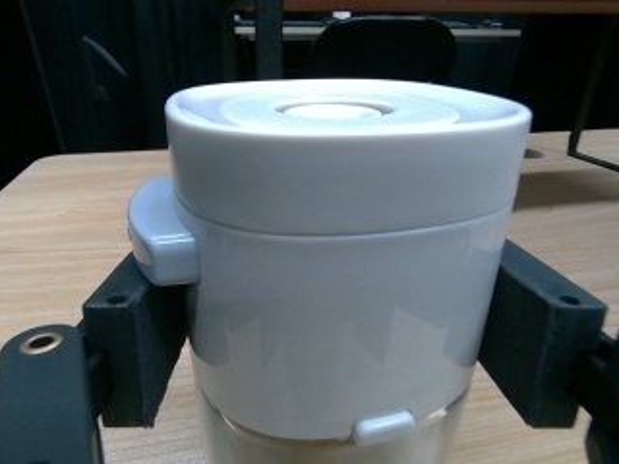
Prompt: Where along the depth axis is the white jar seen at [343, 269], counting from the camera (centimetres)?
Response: The camera is 6.3 centimetres from the white jar seen at [343, 269].

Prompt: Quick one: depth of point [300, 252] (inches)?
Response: 2.5 inches.

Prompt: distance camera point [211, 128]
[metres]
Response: That's 0.060 metres.

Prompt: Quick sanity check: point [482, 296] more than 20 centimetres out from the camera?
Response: no

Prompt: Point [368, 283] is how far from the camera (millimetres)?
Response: Point [368, 283] sits about 65 millimetres away.

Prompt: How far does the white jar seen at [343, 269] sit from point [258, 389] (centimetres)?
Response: About 2.8 centimetres apart.

